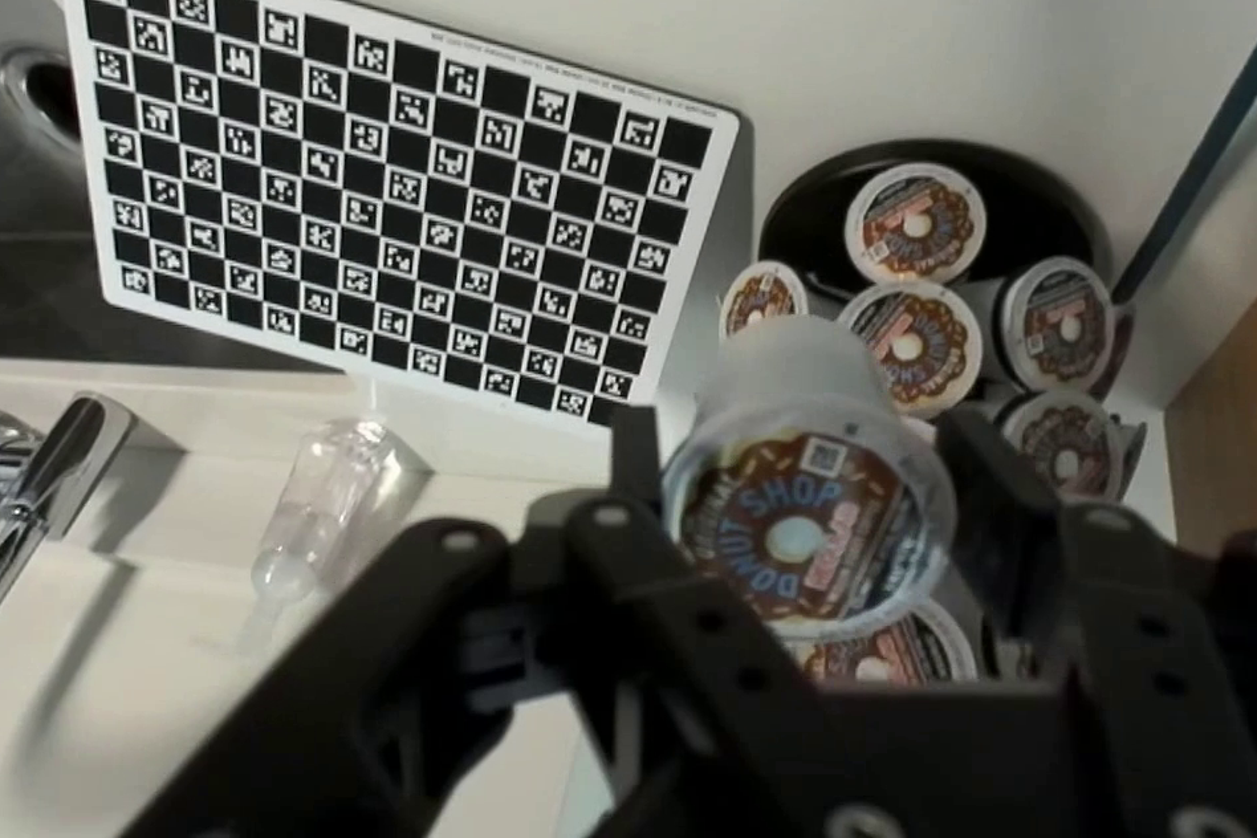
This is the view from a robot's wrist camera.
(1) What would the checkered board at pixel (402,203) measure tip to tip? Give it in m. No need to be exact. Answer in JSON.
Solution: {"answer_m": 0.30}
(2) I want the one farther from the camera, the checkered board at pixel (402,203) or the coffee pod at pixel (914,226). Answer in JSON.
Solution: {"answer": "checkered board"}
